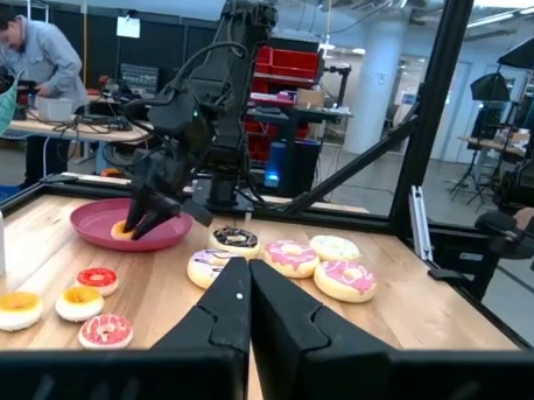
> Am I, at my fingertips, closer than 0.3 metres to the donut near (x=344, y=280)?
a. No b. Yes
a.
